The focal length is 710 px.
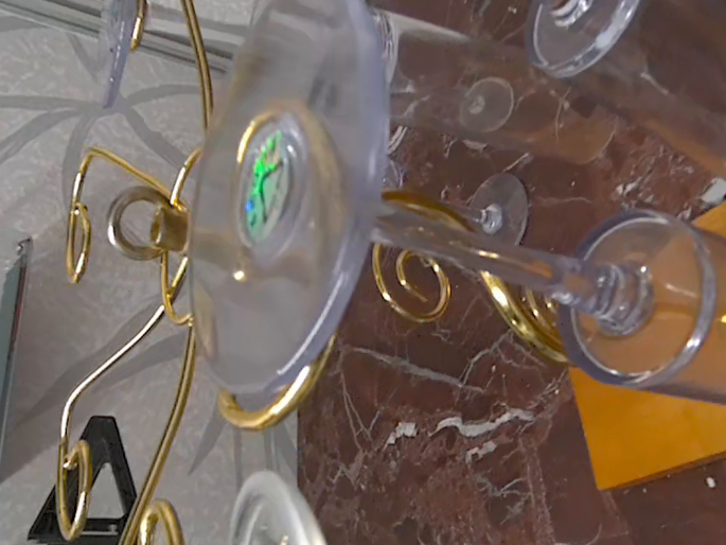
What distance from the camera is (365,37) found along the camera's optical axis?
110 millimetres

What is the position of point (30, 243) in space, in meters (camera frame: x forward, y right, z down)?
(0.694, -0.329, -0.025)

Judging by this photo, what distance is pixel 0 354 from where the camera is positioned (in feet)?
2.247

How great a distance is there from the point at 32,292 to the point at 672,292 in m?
0.756

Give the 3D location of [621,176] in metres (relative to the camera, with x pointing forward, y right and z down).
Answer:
(0.495, 0.173, -0.059)

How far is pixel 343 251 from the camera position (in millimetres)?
106

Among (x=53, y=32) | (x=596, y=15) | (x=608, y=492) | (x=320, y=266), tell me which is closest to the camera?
(x=320, y=266)

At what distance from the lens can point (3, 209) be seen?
79.9 cm

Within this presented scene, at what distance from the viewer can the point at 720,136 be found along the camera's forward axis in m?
0.270

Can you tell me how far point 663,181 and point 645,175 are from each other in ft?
0.050

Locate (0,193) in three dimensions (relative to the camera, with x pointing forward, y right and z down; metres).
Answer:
(0.802, -0.412, -0.081)

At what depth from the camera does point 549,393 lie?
0.519 metres

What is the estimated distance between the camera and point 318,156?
0.384 ft

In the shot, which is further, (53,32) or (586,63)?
(53,32)

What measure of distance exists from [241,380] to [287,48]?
0.188 feet

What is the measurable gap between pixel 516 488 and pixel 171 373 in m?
0.473

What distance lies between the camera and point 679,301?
0.188 meters

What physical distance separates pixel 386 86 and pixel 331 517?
701 millimetres

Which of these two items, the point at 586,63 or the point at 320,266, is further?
the point at 586,63

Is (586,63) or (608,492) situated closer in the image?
(586,63)

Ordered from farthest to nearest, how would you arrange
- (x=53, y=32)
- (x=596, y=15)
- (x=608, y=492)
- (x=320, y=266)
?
(x=53, y=32) > (x=608, y=492) > (x=596, y=15) > (x=320, y=266)

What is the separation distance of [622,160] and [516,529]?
0.849ft

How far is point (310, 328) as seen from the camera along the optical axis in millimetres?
113
